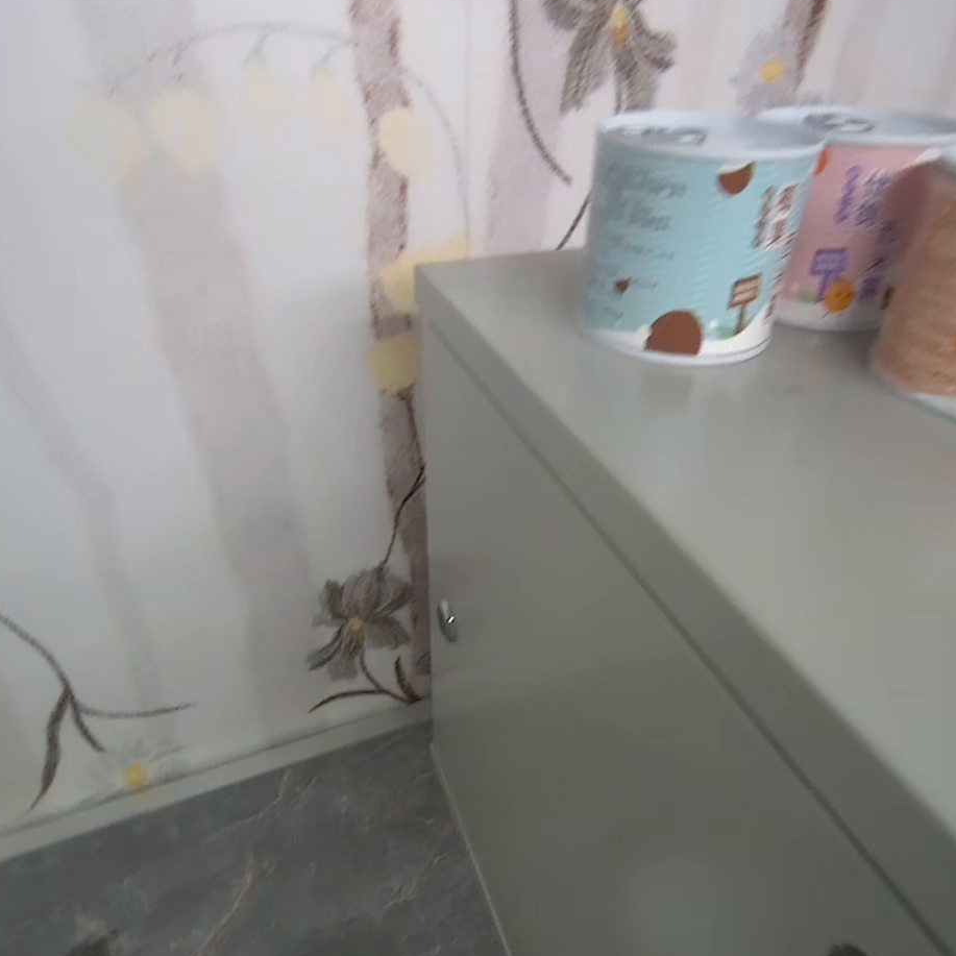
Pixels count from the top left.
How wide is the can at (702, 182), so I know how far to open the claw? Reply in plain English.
Just about 7 cm.
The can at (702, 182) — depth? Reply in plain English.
Looks like 21 cm.
